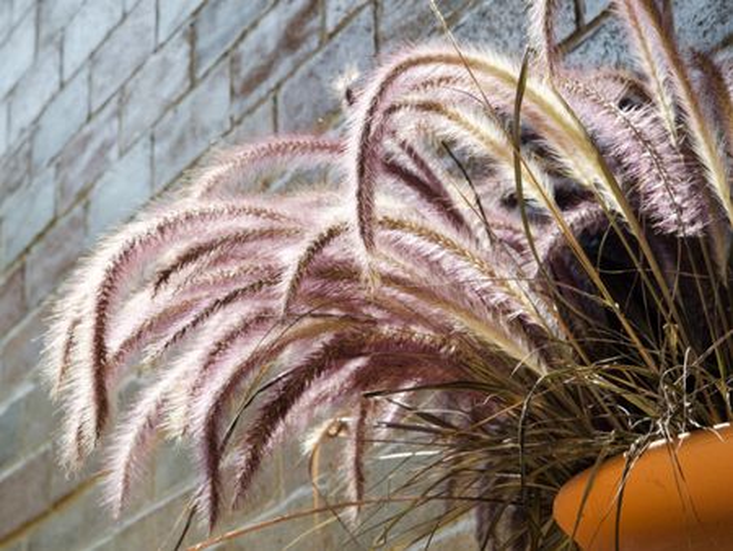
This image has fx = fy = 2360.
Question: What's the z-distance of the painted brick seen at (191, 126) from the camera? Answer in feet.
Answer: 7.6 feet

